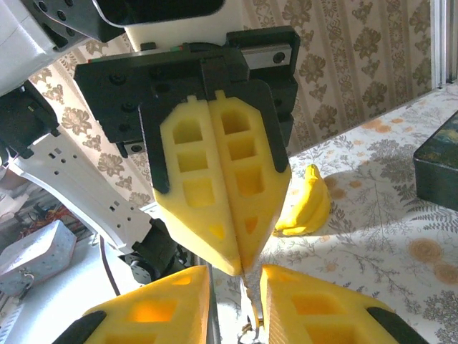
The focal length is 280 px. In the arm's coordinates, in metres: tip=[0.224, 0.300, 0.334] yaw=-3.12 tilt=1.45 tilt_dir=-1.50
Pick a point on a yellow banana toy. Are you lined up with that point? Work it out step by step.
Yellow banana toy: at (309, 214)
Where the gripper would land if lowered straight down: (234, 278)
Gap right in the picture ≈ 0.035 m
Gap up in the picture ≈ 0.300 m
Picture right, in the arm's axes = (cos(yaw), sin(yaw)) = (cos(-3.12), sin(-3.12)) = (-1.000, -0.022)
Picture up, in the arm's axes = (-sin(yaw), cos(yaw)) = (0.022, -1.000)
Move = gap right * picture right + gap up * picture up = 0.035 * (-1.000, -0.022) + 0.300 * (0.022, -1.000) = (-0.028, -0.301) m
Target = tip + move = (0.224, 0.300) + (-0.028, -0.301) = (0.196, -0.001) m
Length of the move = sqrt((-0.028)^2 + (-0.301)^2) = 0.302 m
Lined up (within 0.02 m)? 0.302 >= 0.02, so no
